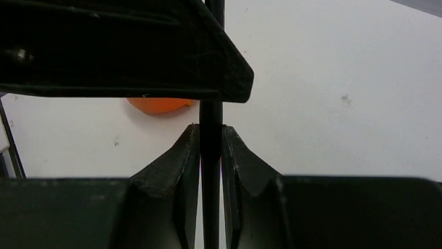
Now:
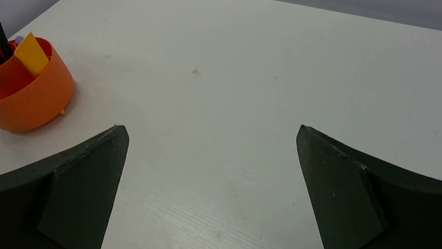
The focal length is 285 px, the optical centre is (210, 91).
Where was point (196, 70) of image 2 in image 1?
[346, 96]
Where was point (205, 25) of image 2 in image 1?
[365, 41]
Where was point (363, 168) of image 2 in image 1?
on the gripper
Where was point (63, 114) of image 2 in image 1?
[189, 105]
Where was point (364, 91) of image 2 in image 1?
out of view
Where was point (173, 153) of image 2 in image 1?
hidden
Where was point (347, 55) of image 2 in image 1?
out of view
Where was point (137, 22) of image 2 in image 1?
[281, 19]
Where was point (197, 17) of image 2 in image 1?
[355, 29]
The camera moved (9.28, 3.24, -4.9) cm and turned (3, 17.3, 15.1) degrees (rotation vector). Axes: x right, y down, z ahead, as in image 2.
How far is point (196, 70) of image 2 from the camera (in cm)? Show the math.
Match in image 1: (346, 96)
Lens distortion: small
Corrected for the turn = (346, 96) rotated by (-3, -17.3, -15.1) degrees = (251, 88)
Parallax in x = 251 − 196 = 55 px
Pixels from centre = 251 − 210 = 41 px
Depth = (focal length × move right − pixels from centre × move ahead) ÷ parallax = (285 × 9.28 − 41 × (-4.9)) ÷ 55 = (2644.8 − (-200.9)) ÷ 55 = 2845.7 ÷ 55 = 51.7 cm
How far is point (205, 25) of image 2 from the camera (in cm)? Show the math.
Match in image 1: (365, 41)
Lens distortion: small
Corrected for the turn = (365, 41) rotated by (-3, -17.3, -15.1) degrees = (253, 36)
Parallax in x = 253 − 205 = 48 px
Pixels from centre = 253 − 210 = 43 px
Depth = (focal length × move right − pixels from centre × move ahead) ÷ parallax = (285 × 9.28 − 43 × (-4.9)) ÷ 48 = (2644.8 − (-210.7)) ÷ 48 = 2855.5 ÷ 48 = 59.5 cm
